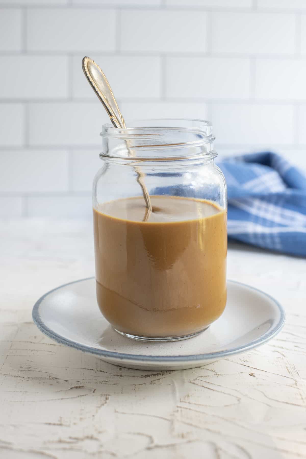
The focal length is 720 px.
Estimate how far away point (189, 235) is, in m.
0.43
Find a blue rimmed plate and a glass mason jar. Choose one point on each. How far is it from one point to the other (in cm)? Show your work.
Blue rimmed plate: pixel (117, 349), depth ≈ 43.2 cm
Glass mason jar: pixel (164, 237), depth ≈ 42.2 cm
Difference across the image ≈ 7.3 cm
Depth difference = 43.2 - 42.2 = 1.0 cm
Distance = sqrt(difference across the image^2 + depth difference^2) = sqrt(7.3^2 + 1.0^2) = 7.4 cm
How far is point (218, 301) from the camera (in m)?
0.45
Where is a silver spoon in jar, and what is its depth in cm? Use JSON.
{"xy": [112, 112], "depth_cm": 42.5}
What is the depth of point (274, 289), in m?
0.58
